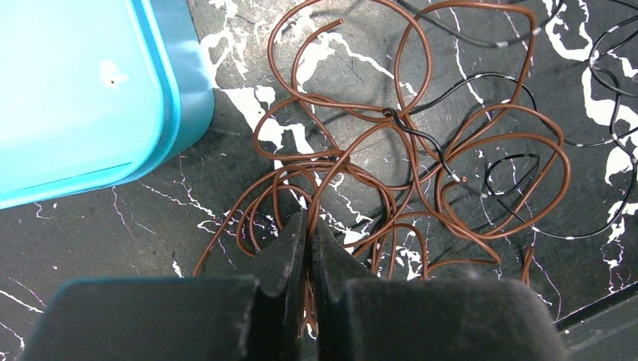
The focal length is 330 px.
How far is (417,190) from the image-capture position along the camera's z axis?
15.2 centimetres

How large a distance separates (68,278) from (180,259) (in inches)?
1.99

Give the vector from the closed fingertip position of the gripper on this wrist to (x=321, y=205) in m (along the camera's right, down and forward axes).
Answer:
(0.006, -0.008, 0.000)

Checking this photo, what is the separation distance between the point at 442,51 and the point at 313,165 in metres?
0.073

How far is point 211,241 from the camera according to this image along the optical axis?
0.484 ft

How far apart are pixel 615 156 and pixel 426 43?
0.380 feet

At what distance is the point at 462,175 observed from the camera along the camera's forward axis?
15.4 cm

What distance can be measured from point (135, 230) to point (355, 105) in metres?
0.110

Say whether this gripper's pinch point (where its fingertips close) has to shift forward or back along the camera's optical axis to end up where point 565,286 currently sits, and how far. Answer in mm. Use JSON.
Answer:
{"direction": "forward", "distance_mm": 30}

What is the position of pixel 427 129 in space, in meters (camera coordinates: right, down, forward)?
(0.051, -0.024, 0.146)

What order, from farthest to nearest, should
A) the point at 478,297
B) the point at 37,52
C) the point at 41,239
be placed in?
the point at 41,239, the point at 37,52, the point at 478,297

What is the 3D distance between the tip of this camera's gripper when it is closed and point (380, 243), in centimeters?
3.8

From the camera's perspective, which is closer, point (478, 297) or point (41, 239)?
point (478, 297)

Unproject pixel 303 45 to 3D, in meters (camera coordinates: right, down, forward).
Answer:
(-0.004, -0.055, 0.130)

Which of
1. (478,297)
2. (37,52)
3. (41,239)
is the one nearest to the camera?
(478,297)

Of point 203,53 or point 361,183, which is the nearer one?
point 203,53

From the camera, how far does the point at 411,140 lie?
0.145 meters

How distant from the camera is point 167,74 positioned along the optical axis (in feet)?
0.260

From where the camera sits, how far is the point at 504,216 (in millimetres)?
162

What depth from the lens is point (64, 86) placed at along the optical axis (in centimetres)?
12.2

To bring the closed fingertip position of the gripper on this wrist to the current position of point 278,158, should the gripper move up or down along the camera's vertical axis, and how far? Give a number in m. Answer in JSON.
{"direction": "up", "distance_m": 0.029}

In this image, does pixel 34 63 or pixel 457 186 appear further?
pixel 457 186

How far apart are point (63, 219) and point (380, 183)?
139 mm

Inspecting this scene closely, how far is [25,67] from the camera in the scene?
0.119m

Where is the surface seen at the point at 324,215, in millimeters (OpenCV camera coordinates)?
(5, 15, 151)

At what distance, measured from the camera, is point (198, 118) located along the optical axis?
10.8cm

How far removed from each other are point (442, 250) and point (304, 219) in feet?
0.251
